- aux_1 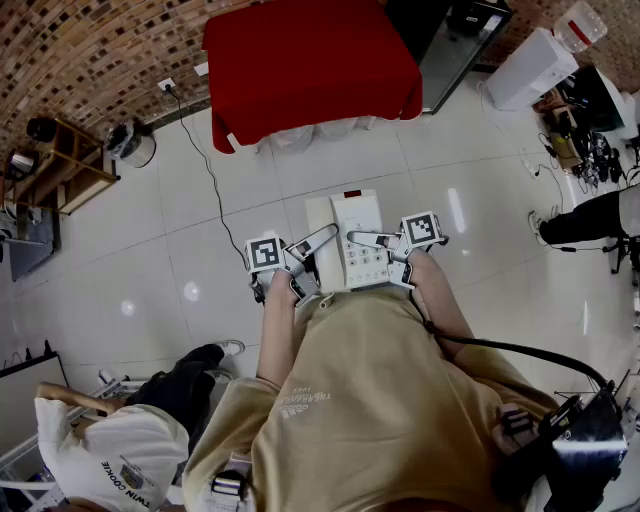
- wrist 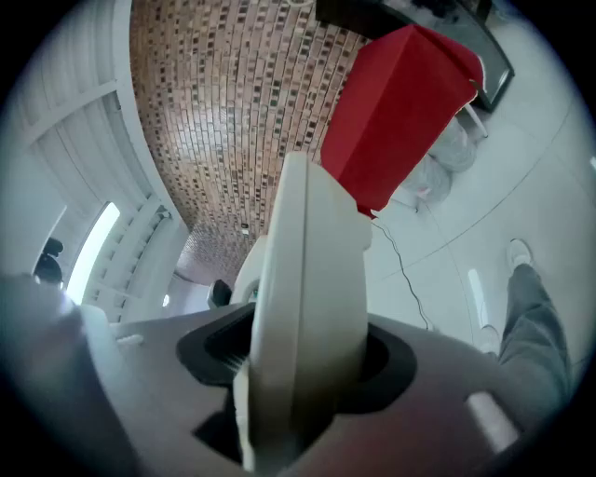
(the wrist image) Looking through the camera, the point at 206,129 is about 85.6 centimetres away.
